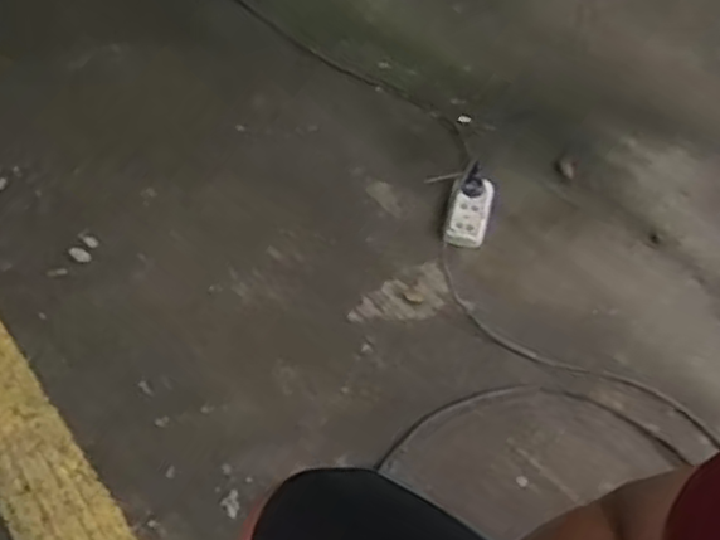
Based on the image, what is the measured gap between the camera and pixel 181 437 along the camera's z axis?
102.6 cm

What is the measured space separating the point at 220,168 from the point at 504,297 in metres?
0.47

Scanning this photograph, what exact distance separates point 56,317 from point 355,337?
1.272ft

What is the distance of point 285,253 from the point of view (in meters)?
1.20

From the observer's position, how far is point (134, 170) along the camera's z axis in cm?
127.8

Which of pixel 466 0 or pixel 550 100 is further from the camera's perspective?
pixel 466 0

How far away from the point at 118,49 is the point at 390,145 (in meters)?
0.47

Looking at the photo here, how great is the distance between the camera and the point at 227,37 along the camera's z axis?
4.667 ft

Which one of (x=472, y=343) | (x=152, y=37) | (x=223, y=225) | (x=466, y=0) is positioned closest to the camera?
(x=472, y=343)

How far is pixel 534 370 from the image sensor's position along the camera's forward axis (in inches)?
43.38

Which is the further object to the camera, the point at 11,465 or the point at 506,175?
the point at 506,175

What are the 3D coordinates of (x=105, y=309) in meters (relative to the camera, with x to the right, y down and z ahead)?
(-0.332, 0.051, 1.128)

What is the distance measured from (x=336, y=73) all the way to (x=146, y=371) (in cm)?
61.1

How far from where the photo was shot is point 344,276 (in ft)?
3.90

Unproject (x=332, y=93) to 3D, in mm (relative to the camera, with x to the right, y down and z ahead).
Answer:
(-43, -286, 1391)

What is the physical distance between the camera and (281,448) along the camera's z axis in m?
1.02

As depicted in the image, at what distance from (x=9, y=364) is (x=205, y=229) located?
31.6 cm

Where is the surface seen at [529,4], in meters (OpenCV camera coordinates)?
(0.308, -0.483, 1.549)

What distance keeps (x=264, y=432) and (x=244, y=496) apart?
0.274 feet

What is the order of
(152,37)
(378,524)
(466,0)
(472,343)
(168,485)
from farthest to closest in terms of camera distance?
(466,0)
(152,37)
(472,343)
(168,485)
(378,524)

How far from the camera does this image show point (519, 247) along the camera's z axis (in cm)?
124.5

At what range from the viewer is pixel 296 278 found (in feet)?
3.86

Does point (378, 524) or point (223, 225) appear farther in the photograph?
point (223, 225)
